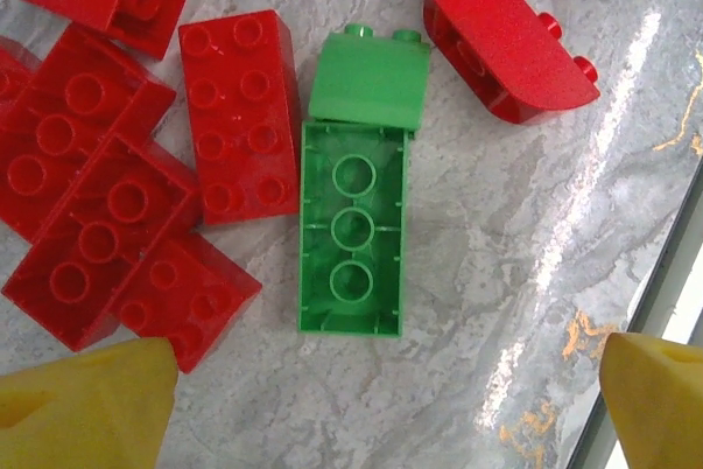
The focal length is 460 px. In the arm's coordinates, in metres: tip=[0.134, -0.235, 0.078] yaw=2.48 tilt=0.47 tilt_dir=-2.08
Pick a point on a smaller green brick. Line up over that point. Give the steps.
Smaller green brick: pixel (371, 84)
Spot straight below the gripper: (398, 304)
Offset right in the picture ≈ -0.006 m
Offset up in the picture ≈ 0.066 m
Picture right, in the arm's axes = (cos(yaw), sin(yaw)) = (cos(2.48), sin(2.48)) = (-0.789, 0.614)
Picture up, in the arm's axes = (-sin(yaw), cos(yaw)) = (-0.614, -0.789)
Move = offset right · picture right + offset up · picture up = -0.006 · (-0.789, 0.614) + 0.066 · (-0.614, -0.789) = (-0.036, -0.056) m
Target = tip + move = (0.134, -0.235) + (-0.036, -0.056) = (0.098, -0.291) m
Distance to move = √((-0.036)² + (-0.056)²) = 0.067 m
Already lined up (within 0.02 m)? 0.067 ≥ 0.02, so no
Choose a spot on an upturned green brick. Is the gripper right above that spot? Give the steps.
Upturned green brick: pixel (352, 244)
Spot straight below the gripper: (398, 304)
Offset right in the picture ≈ -0.014 m
Offset up in the picture ≈ 0.020 m
Picture right, in the arm's axes = (cos(yaw), sin(yaw)) = (cos(2.48), sin(2.48)) = (-0.789, 0.614)
Picture up, in the arm's axes = (-sin(yaw), cos(yaw)) = (-0.614, -0.789)
Move = offset right · picture right + offset up · picture up = -0.014 · (-0.789, 0.614) + 0.020 · (-0.614, -0.789) = (-0.001, -0.024) m
Target = tip + move = (0.134, -0.235) + (-0.001, -0.024) = (0.133, -0.259) m
Distance to move = √((-0.001)² + (-0.024)²) = 0.024 m
Lined up (within 0.02 m)? 0.024 ≥ 0.02, so no
